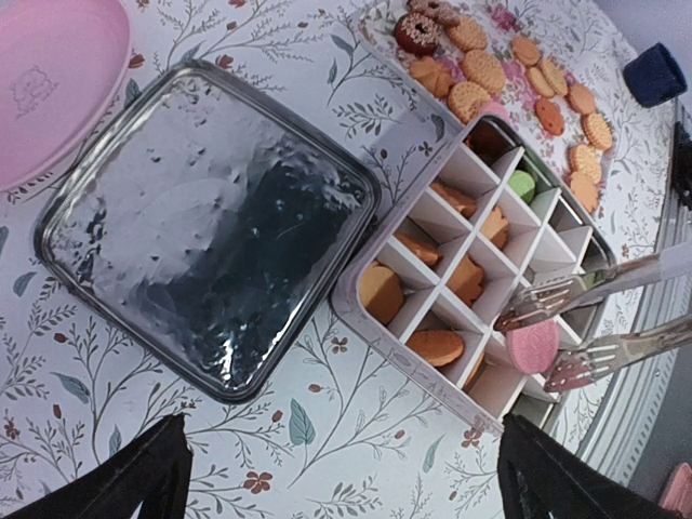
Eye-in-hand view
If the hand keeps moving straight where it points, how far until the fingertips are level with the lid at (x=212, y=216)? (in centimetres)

That'd be 15.5 cm.

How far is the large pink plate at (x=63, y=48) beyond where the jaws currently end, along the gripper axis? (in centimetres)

20.1 cm from the fingertips.

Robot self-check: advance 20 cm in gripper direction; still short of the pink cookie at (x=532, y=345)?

no

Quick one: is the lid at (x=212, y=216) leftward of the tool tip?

yes

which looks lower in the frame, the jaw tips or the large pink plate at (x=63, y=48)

The jaw tips are lower in the frame.

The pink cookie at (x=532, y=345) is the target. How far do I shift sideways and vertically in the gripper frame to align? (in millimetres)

In gripper coordinates, pointing the fingers straight at the pink cookie at (x=532, y=345) calls for a shift of 123 mm to the right and 58 mm down.

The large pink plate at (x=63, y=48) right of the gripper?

no

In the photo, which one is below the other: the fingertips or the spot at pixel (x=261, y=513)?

The spot at pixel (x=261, y=513) appears below the fingertips in the photo.

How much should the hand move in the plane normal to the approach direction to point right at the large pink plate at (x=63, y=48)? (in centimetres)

The gripper should go 23.3 cm to the left and 15.1 cm up.

